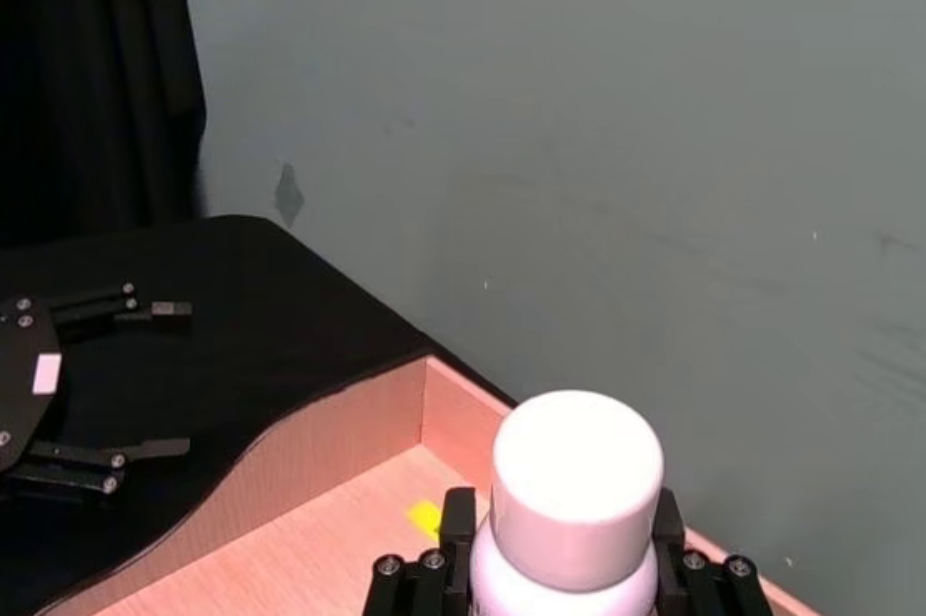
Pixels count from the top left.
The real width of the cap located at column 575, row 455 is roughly 3 cm.
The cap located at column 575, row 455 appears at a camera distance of 13 cm.
